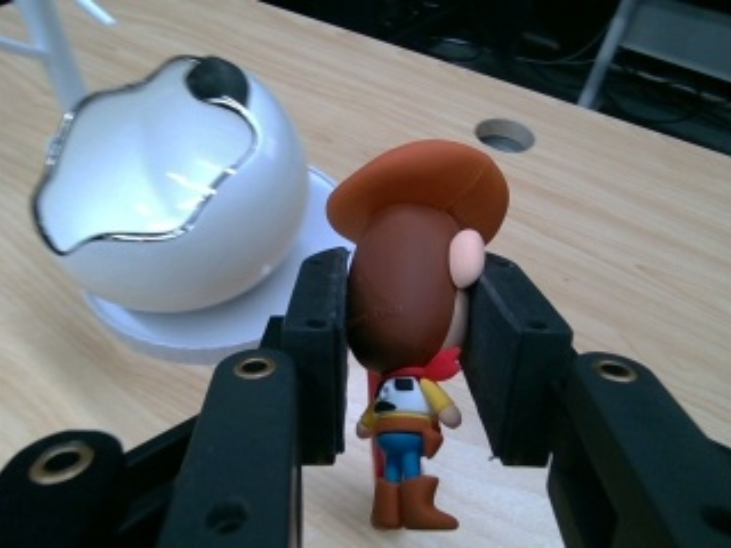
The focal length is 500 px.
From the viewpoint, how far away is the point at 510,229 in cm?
33.8

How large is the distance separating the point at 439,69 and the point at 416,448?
45.4cm

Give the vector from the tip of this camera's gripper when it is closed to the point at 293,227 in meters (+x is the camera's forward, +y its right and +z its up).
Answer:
(0.132, -0.044, 0.029)

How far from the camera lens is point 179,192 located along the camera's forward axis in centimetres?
20.4

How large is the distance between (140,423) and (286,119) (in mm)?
163

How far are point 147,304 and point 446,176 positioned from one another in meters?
0.177

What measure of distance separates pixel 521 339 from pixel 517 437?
0.69 inches

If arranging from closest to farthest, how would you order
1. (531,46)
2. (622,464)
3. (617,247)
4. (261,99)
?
1. (622,464)
2. (261,99)
3. (617,247)
4. (531,46)

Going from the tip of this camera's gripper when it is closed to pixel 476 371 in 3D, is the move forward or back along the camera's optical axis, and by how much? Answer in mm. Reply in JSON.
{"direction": "back", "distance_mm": 20}

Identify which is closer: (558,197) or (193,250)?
(193,250)

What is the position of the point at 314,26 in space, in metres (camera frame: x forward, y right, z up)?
(0.525, -0.055, 0.263)

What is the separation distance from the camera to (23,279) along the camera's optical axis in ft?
0.961

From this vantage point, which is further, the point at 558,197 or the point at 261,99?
the point at 558,197

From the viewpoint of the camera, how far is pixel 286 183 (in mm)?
226

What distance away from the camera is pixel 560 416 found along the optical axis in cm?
7.4

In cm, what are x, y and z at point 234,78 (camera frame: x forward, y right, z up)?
(22.3, -5.9, 8.8)

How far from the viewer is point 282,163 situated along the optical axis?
0.221m

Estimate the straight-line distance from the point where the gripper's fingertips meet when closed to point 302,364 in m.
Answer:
0.042

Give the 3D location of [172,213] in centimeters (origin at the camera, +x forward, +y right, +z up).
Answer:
(20.2, -7.8, 2.5)

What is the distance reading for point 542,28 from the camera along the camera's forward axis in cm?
186.4

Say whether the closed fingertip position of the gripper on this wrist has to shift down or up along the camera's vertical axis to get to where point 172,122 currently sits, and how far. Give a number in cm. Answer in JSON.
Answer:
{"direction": "up", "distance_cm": 7.3}

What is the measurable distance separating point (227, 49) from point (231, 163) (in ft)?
1.113

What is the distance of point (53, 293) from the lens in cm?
28.8

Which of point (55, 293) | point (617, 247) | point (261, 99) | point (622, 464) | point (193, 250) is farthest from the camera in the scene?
point (617, 247)

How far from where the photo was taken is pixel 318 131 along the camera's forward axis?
0.402 m

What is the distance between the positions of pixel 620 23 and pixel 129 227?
1.522m

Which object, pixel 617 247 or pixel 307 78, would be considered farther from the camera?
pixel 307 78
